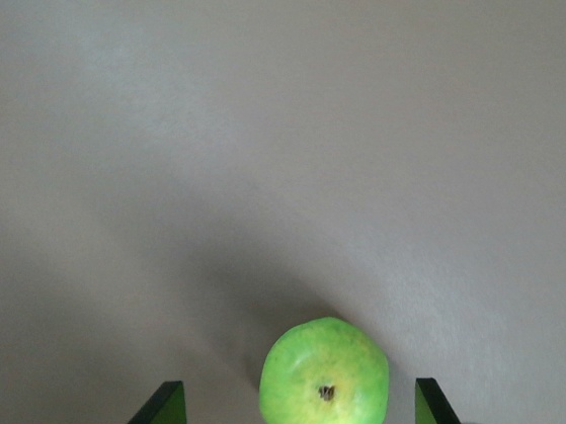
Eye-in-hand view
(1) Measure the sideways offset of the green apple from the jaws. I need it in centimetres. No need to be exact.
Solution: right 1 centimetre
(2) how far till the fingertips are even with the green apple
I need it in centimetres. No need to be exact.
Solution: around 4 centimetres
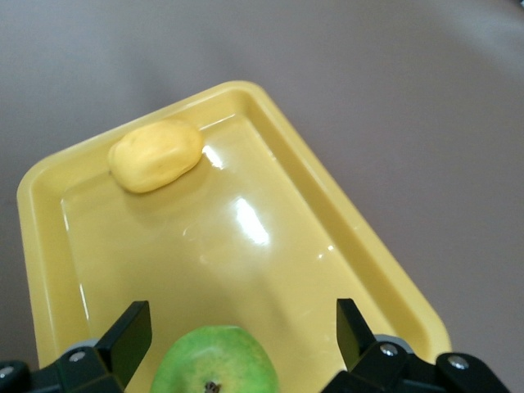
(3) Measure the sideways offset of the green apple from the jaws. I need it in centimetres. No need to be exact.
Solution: left 2 centimetres
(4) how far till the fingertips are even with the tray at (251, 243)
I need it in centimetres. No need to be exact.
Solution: around 12 centimetres
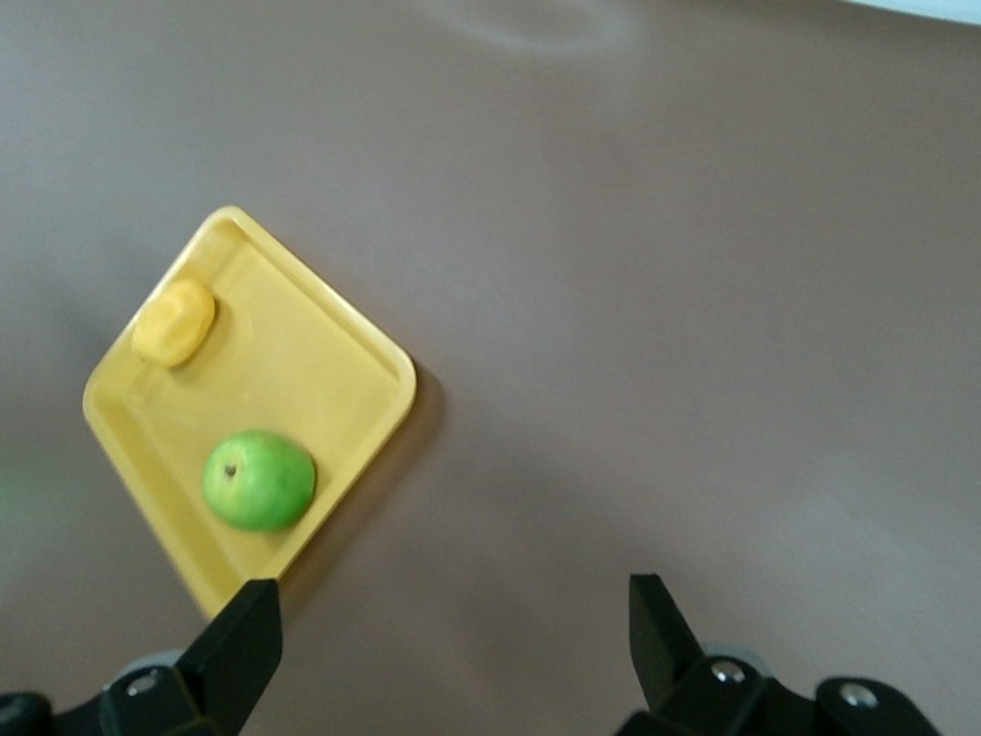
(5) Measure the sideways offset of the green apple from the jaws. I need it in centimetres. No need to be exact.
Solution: left 16 centimetres
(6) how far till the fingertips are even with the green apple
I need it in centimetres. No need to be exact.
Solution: around 28 centimetres
